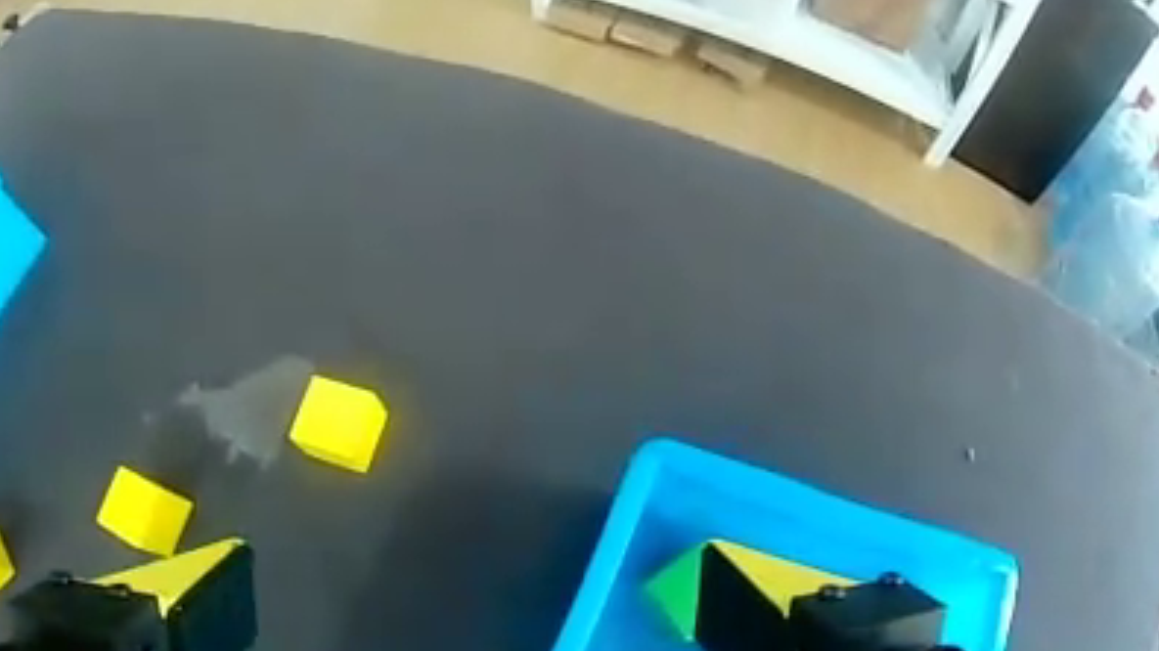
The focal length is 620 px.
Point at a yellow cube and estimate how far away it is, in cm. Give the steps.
Position in the image: (338, 426)
Edges: (325, 462), (351, 384)
Size in pixels = √((351 − 325)² + (462 − 384)²) = 82 px
Actual size ≈ 3.5 cm
Depth = focal length × actual size / size in pixels = 620 × 3.5 / 82 = 26.5 cm
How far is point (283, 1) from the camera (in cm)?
161.0
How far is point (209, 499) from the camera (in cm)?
26.8
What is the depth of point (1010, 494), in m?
0.240
